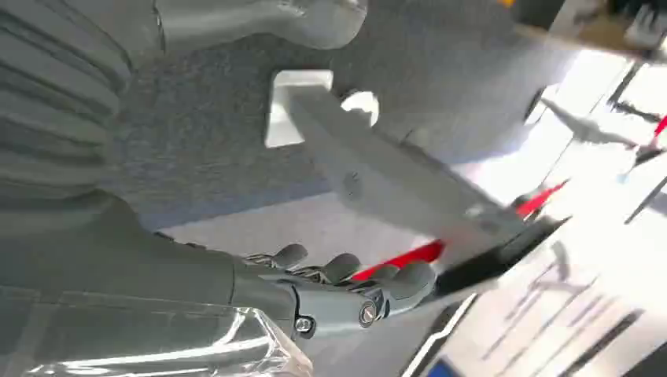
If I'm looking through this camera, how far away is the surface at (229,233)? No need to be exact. 165 centimeters
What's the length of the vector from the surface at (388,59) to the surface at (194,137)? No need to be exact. 99 centimeters
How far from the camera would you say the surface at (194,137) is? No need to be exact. 125 centimeters
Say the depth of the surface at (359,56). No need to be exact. 153 centimeters
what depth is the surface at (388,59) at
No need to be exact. 166 centimeters
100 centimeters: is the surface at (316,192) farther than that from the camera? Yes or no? Yes
